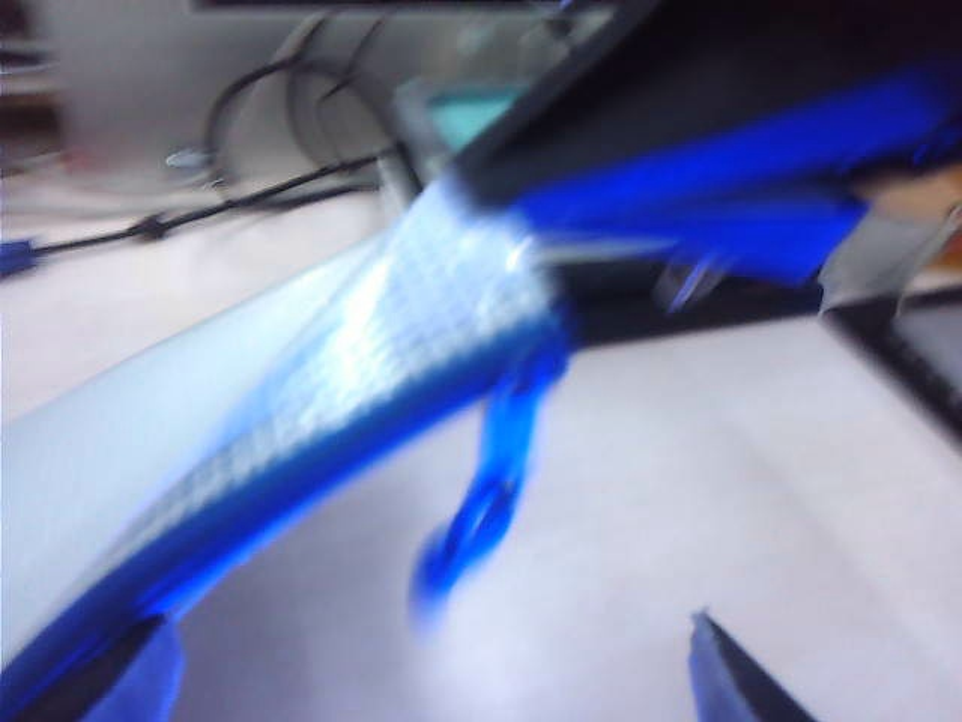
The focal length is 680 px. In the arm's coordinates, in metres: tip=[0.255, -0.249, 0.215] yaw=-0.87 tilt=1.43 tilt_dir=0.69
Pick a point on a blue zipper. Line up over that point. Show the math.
Blue zipper: at (323, 467)
Spot straight below the gripper: below the picture
Error right in the picture ≈ -0.014 m
Error up in the picture ≈ 0.008 m
Picture right, in the arm's axes = (cos(yaw), sin(yaw)) = (cos(-0.87), sin(-0.87)) = (0.645, -0.764)
Picture up, in the arm's axes = (-sin(yaw), cos(yaw)) = (0.764, 0.645)
Move = error right × picture right + error up × picture up = -0.014 × (0.645, -0.764) + 0.008 × (0.764, 0.645) = (-0.003, 0.016) m
Goal = tip + move = (0.255, -0.249) + (-0.003, 0.016) = (0.252, -0.233) m
Length of the move = √((-0.003)² + 0.016²) = 0.016 m
Lined up already (within 0.02 m)? 0.016 < 0.02, so yes
